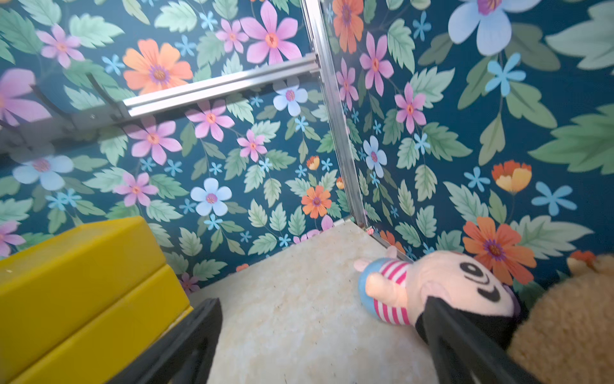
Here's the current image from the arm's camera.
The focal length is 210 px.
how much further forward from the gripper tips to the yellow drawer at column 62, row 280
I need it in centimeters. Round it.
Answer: around 9 cm
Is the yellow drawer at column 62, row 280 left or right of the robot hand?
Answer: left
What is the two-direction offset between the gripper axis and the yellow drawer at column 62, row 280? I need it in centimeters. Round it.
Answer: 26 cm to the left, then 9 cm down
